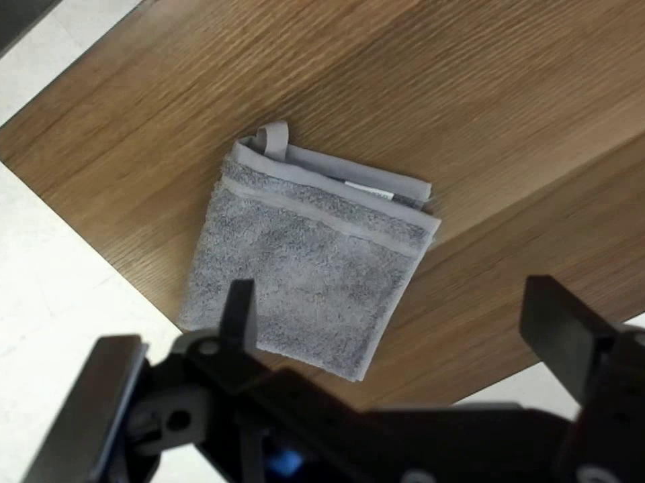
how far is it the towel located at (314, 255) to pixel (164, 241)
13.1 centimetres.
how far is it pixel (77, 325) to pixel (236, 334)
139.9 centimetres.
how far is it pixel (529, 158) to pixel (492, 299)
13.8 centimetres.
how far is it pixel (552, 355) to pixel (42, 113)
37.5 centimetres.
What's the depth to pixel (164, 241)?
42.3 centimetres.
